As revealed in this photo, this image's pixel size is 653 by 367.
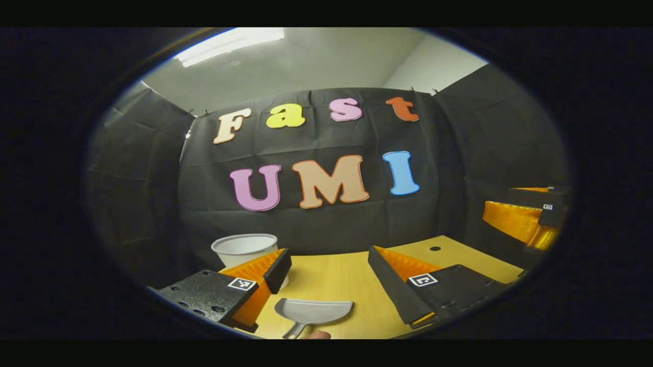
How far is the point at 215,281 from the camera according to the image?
5.9cm

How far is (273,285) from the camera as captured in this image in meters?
0.087

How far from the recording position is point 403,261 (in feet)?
0.323

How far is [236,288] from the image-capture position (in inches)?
2.27

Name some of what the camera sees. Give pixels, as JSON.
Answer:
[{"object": "dustpan", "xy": [315, 312]}, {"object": "desktop", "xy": [352, 285]}, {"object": "white garbage bin", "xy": [244, 246]}]

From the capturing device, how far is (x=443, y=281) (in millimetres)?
55

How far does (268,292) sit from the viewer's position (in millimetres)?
79

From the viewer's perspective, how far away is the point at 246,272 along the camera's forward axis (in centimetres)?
8.5

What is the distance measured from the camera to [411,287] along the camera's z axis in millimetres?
60

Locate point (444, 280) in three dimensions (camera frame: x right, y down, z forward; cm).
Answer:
(6.5, 5.9, 5.5)

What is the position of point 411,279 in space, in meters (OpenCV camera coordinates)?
(0.048, 0.060, 0.066)
